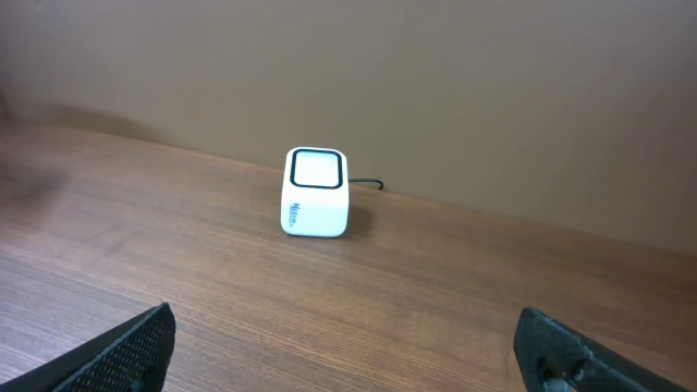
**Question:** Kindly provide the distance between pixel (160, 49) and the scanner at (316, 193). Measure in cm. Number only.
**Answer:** 45.3

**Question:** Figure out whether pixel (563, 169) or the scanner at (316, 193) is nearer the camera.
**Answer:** scanner at (316, 193)

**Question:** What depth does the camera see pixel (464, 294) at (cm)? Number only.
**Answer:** 40.4

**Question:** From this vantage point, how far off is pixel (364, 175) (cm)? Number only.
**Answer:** 64.6

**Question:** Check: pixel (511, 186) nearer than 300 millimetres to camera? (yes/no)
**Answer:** no

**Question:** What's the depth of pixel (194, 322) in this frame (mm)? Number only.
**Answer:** 326

